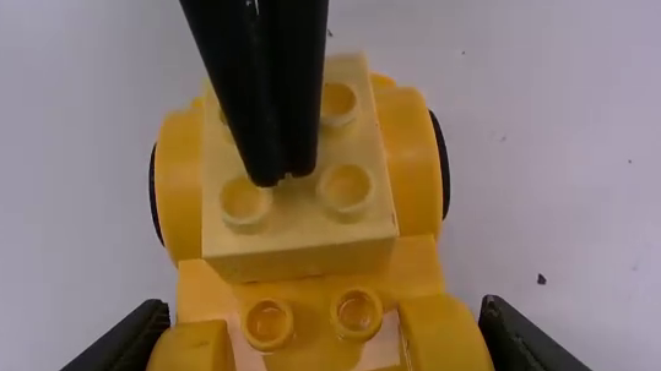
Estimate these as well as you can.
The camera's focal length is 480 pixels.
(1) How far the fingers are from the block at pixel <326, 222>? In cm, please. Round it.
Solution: 3 centimeters.
